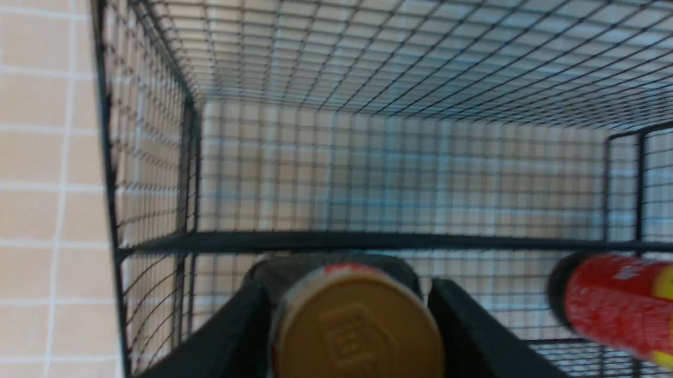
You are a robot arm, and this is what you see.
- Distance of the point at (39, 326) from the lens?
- 33.9 cm.
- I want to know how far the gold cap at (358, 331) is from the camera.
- 8.6 cm.
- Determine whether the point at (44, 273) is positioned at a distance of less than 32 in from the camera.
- Yes.
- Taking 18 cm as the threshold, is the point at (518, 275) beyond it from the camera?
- Yes.
